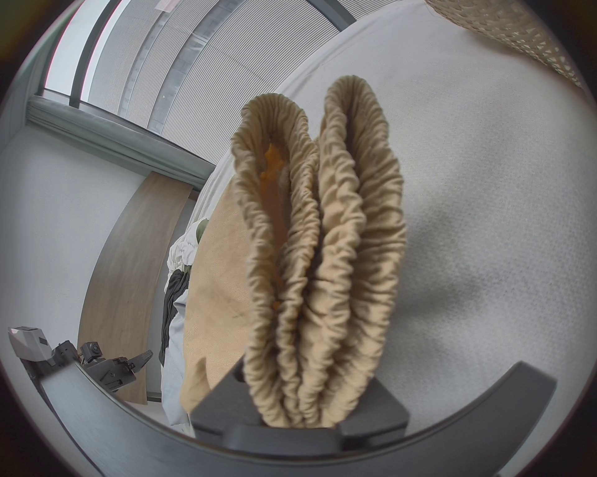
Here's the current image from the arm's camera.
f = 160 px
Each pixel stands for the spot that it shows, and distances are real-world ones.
| est. distance pixel (208,121) to pixel (214,146) | 20.0 centimetres |
| pixel (214,146) distance from lens | 105.2 centimetres |
| pixel (168,224) compared to pixel (207,153), nearer | Pixel (168,224) |
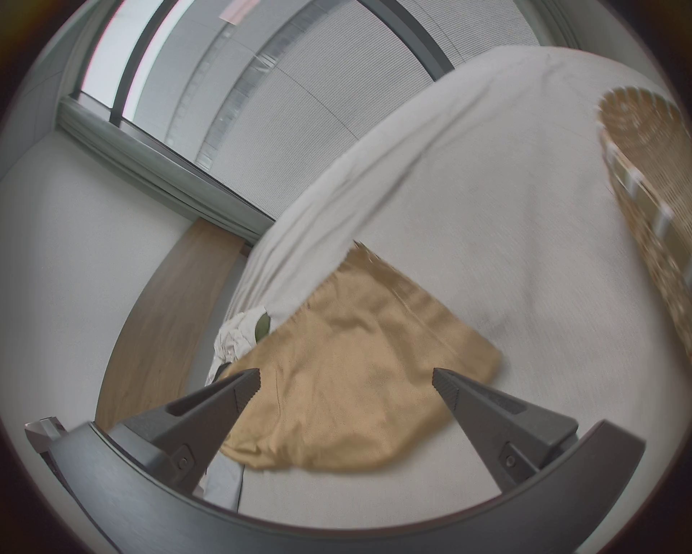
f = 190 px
| est. distance pixel (268,302) to pixel (479,357) | 50.3 centimetres |
| pixel (324,131) distance from lens | 86.1 centimetres |
| pixel (289,122) compared to pixel (198,165), nearer | Pixel (289,122) |
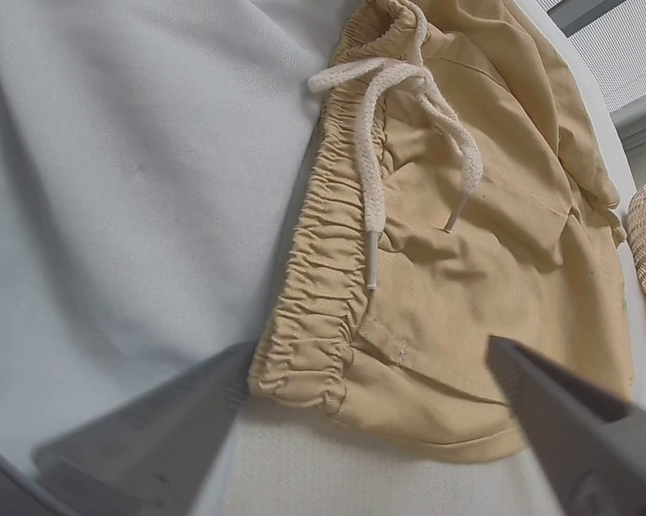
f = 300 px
| est. distance pixel (156,242) to pixel (601,364) | 28.8 centimetres |
| pixel (601,364) distance from lens | 17.2 centimetres |
| pixel (604,89) compared to pixel (156,242), nearer | Pixel (156,242) |
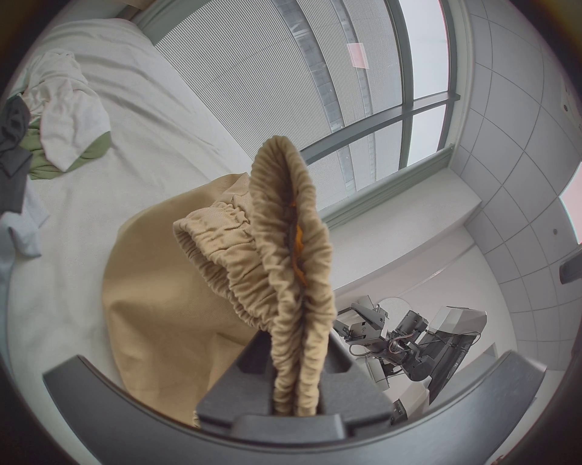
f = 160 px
| est. distance pixel (150,188) to pixel (426,147) | 268.3 centimetres |
| pixel (303,113) distance from lens | 105.6 centimetres |
| pixel (353,93) compared to pixel (400,198), nearer | Pixel (353,93) |
